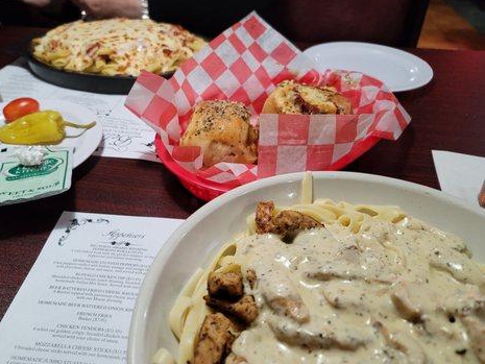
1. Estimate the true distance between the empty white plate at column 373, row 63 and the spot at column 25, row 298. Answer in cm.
56.3 cm
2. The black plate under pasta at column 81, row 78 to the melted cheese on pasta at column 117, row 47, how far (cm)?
roughly 6.6 cm
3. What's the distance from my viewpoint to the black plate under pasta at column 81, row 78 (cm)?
About 79.7 cm from the camera.
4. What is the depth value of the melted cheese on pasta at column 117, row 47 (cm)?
I'd say 82.7 cm.
